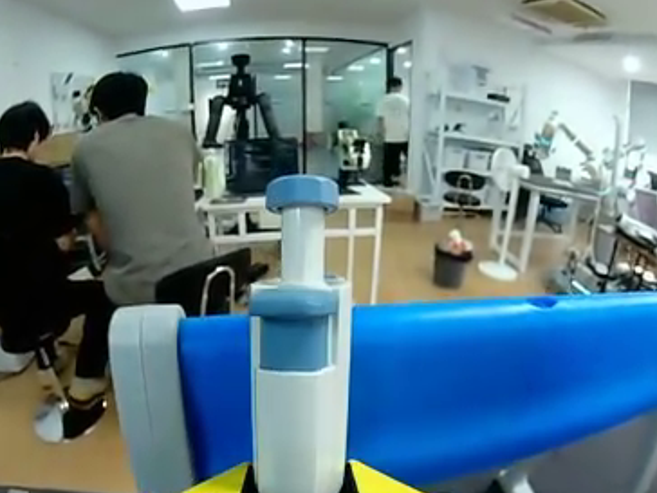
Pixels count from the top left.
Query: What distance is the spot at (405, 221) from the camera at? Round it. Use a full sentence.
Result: The distance between the lens and the spot at (405, 221) is 13 ft.
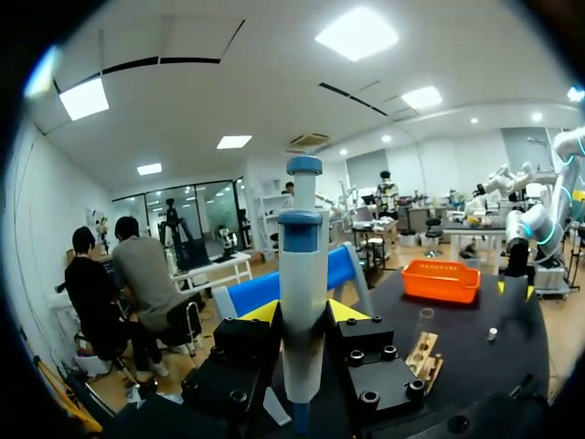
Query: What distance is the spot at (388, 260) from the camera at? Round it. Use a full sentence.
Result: The distance between the lens and the spot at (388, 260) is 10 ft.
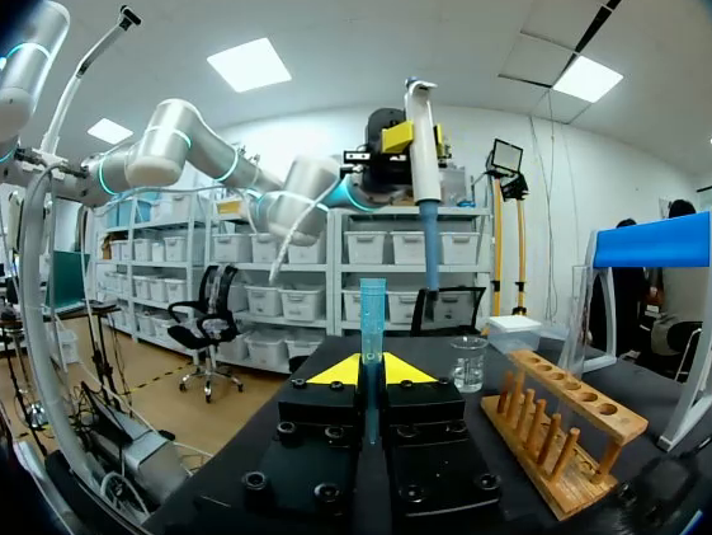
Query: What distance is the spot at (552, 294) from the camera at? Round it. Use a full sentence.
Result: The distance between the lens and the spot at (552, 294) is 7 ft.
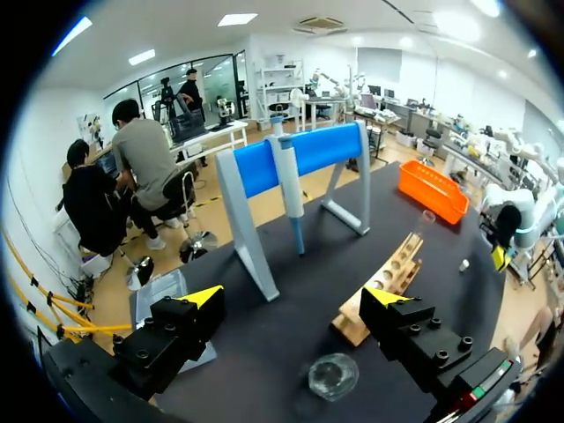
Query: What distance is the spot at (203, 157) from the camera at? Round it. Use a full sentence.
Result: The distance between the lens and the spot at (203, 157) is 9 ft.
